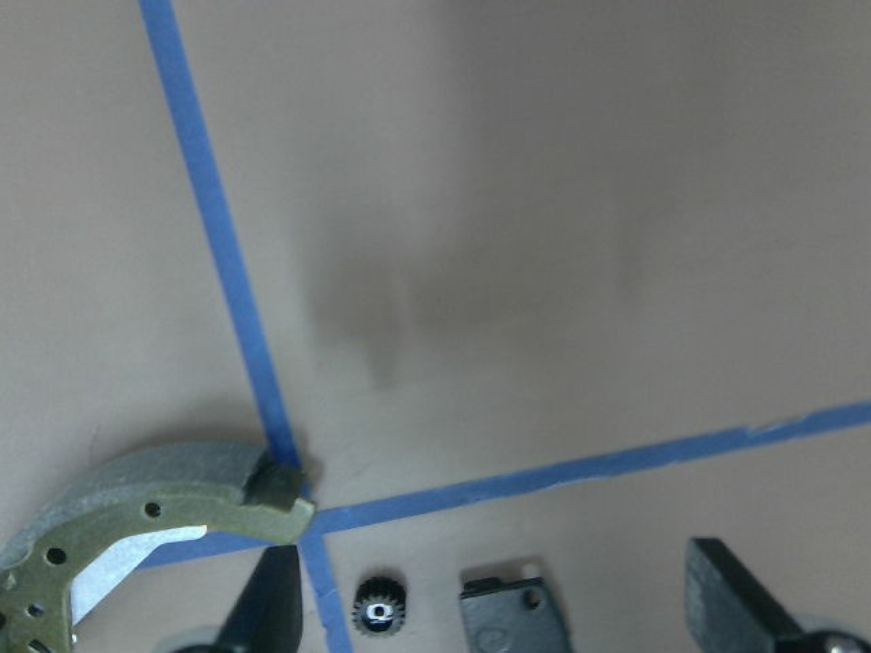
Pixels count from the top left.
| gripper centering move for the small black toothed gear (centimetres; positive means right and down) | (-3.6, 5.9) |
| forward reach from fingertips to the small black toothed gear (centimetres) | 8.2 |
